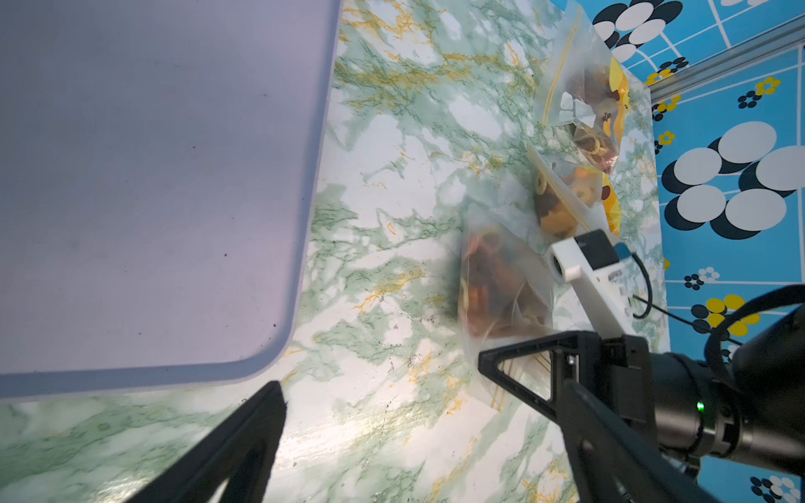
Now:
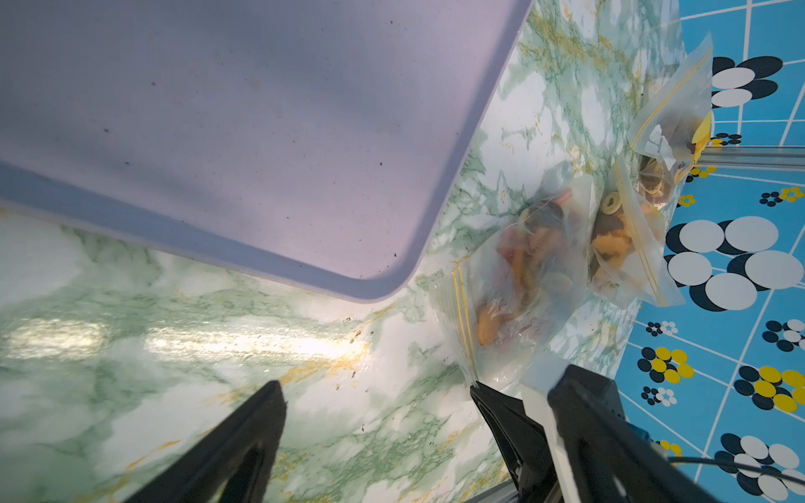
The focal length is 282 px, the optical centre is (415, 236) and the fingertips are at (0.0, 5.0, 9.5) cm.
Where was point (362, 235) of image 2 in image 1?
[228, 320]
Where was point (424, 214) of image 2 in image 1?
[290, 278]
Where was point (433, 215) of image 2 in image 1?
[296, 276]
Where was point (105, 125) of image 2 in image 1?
out of view
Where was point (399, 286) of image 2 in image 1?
[285, 350]
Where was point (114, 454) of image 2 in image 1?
out of view
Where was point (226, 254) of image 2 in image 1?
[79, 384]
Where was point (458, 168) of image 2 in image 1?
[308, 227]
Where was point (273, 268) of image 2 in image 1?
[137, 381]
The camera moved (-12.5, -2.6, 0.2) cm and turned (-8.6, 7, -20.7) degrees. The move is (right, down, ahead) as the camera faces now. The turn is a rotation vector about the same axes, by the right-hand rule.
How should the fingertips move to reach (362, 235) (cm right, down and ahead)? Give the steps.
Same point in image 1: (228, 320)
Lens distortion: small
Corrected for the turn = (228, 320) rotated by (8.6, -7, 20.7) degrees = (166, 200)
Shift in x = 166 - 362 = -196 px
Pixels from centre = 166 - 415 = -249 px
Depth = (focal length * move right - pixels from centre * move ahead) / shift = (282 * (-12.5) - (-249) * 0.2) / (-196) = (-3525 - (-49.8)) / (-196) = -3475.2 / (-196) = 17.7 cm
Right of the camera = (x - centre x) * depth / focal length = (362 - 415) * 17.7 / 282 = -3.3 cm
Down from the camera = (y - centre y) * depth / focal length = (235 - 236) * 17.7 / 282 = -0.1 cm
Offset = (right, down, depth) - fingertips = (-3.3, -0.1, 17.7) - (0.0, 5.0, 9.5) = (-3.3, -5.1, 8.2) cm
Between the fingers? no
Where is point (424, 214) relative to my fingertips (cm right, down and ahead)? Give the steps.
Same point in image 1: (290, 278)
Lens distortion: small
Corrected for the turn = (290, 278) rotated by (8.6, -7, 20.7) degrees = (247, 181)
Shift in x = 247 - 424 = -177 px
Pixels from centre = 247 - 415 = -168 px
Depth = (focal length * move right - pixels from centre * move ahead) / shift = (282 * (-12.5) - (-168) * 0.2) / (-177) = (-3525 - (-33.6)) / (-177) = -3491.4 / (-177) = 19.7 cm
Right of the camera = (x - centre x) * depth / focal length = (424 - 415) * 19.7 / 282 = 0.6 cm
Down from the camera = (y - centre y) * depth / focal length = (214 - 236) * 19.7 / 282 = -1.5 cm
Offset = (right, down, depth) - fingertips = (0.6, -1.5, 19.7) - (0.0, 5.0, 9.5) = (0.6, -6.5, 10.2) cm
Between the fingers? no
